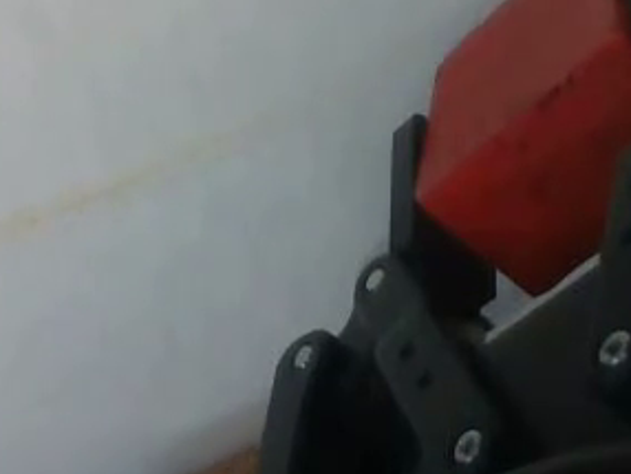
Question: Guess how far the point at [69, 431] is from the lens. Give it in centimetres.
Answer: 41.7 centimetres.

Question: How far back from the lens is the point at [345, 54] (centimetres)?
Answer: 31.2 centimetres.

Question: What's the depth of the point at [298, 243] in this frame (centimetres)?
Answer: 35.2 centimetres.

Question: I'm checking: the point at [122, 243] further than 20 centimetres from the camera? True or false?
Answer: True.

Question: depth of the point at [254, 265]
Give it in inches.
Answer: 14.2 inches.

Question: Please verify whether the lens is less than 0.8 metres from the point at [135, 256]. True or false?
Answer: True.

